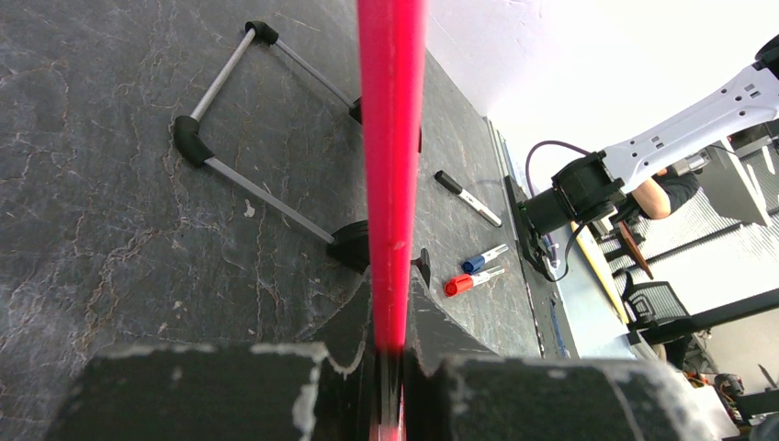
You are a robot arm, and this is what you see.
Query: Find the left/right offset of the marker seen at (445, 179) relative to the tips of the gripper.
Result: My estimate is 57 millimeters right.
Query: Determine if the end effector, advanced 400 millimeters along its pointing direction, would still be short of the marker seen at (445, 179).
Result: nope
